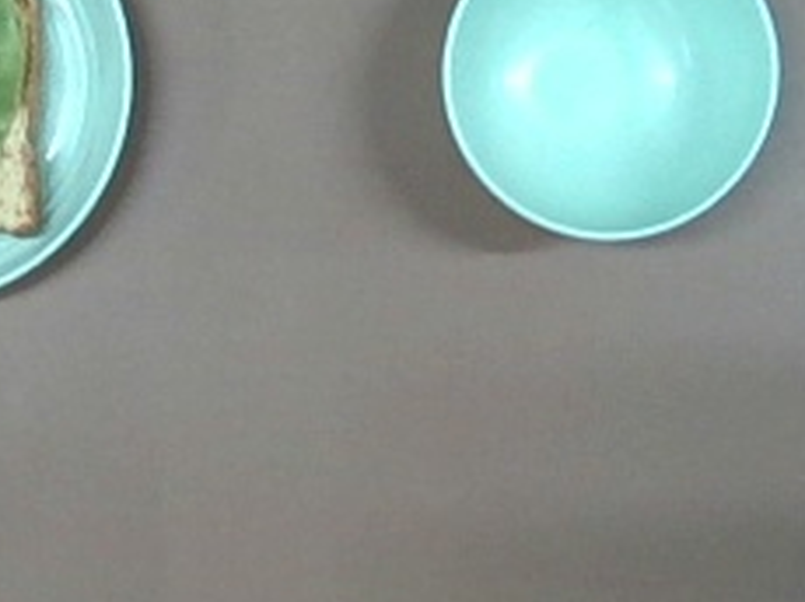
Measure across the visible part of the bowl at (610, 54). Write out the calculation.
Real size: about 13.5 cm
Edges: (442, 73), (778, 73)
Size in pixels = 778 - 442 = 336 px
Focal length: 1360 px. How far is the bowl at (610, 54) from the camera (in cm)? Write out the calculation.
Distance from the camera = focal length * real size / size in pixels = 1360 * 13.5 / 336 = 54.6 cm
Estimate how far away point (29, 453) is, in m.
0.618
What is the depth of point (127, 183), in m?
0.610
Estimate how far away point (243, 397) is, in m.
0.613
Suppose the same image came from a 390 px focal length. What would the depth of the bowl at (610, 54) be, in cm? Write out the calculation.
Distance from the camera = focal length * real size / size in pixels = 390 * 13.5 / 336 = 15.7 cm
